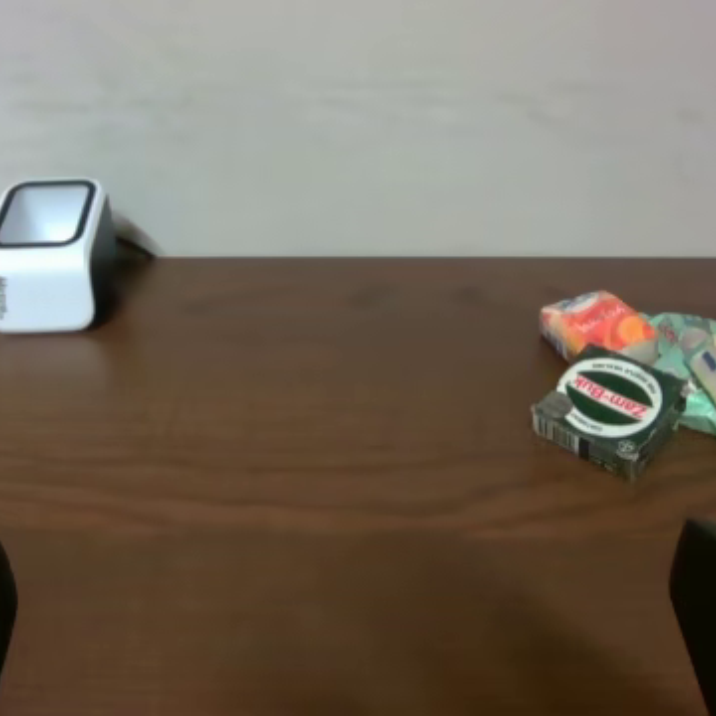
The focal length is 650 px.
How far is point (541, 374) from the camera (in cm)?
44.0
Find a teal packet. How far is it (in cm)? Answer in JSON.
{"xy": [687, 331], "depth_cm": 42.4}
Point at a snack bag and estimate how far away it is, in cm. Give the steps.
Location: (589, 319)
Endpoints: (539, 324), (651, 327)
Apparent size = √((651 − 539)² + (327 − 324)²) = 112 px
Physical size ≈ 7.4 cm
Depth = focal length × physical size ÷ apparent size = 650 × 7.4 ÷ 112 = 42.9 cm
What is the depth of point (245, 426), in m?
0.398
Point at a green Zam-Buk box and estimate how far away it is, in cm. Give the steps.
Location: (611, 408)
Endpoints: (559, 384), (668, 436)
Apparent size = √((668 − 559)² + (436 − 384)²) = 121 px
Physical size ≈ 6.5 cm
Depth = focal length × physical size ÷ apparent size = 650 × 6.5 ÷ 121 = 34.9 cm
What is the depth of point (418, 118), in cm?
55.7
